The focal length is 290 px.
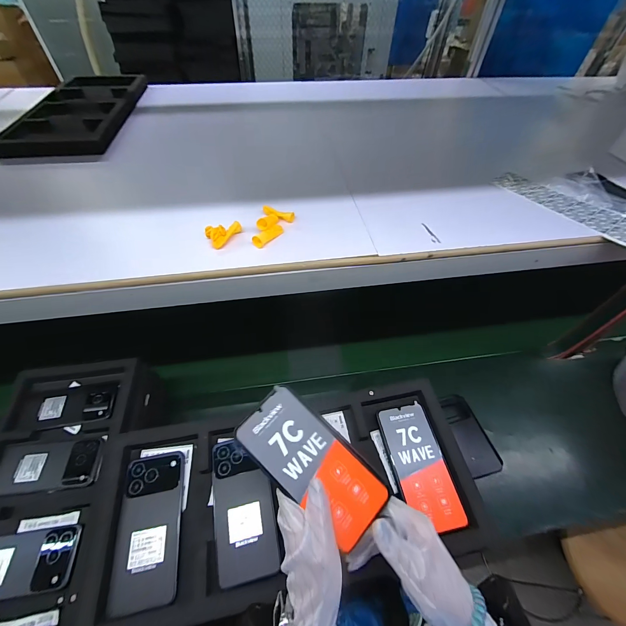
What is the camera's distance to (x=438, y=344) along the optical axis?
0.86 metres

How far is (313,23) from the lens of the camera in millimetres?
1711

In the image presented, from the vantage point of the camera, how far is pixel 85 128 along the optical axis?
72.7 centimetres

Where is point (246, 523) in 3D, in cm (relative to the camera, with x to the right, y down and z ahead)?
(-8.6, 27.0, 37.9)

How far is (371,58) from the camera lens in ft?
5.63

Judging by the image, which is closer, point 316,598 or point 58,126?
point 316,598

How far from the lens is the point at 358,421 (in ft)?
1.48

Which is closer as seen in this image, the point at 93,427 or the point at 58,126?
the point at 93,427

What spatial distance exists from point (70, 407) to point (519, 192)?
38.36 inches

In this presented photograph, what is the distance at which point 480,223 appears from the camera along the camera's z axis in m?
0.67

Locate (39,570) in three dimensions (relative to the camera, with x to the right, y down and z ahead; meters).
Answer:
(-0.391, 0.368, 0.422)

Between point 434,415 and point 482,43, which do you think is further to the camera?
point 482,43

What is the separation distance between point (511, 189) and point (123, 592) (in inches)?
35.11

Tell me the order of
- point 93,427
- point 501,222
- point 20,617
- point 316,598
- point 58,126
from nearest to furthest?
point 316,598, point 20,617, point 93,427, point 501,222, point 58,126

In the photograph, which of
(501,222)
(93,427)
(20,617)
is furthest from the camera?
(501,222)

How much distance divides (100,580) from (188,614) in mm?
113

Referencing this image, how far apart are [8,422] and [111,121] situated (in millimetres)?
712

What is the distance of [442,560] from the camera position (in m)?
0.28

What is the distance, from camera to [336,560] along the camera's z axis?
0.898ft

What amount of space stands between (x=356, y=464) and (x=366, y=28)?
2.20 metres

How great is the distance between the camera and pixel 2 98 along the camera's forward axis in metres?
0.94

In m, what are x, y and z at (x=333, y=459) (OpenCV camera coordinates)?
(0.022, 0.155, 0.313)

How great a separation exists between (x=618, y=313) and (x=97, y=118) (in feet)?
4.49
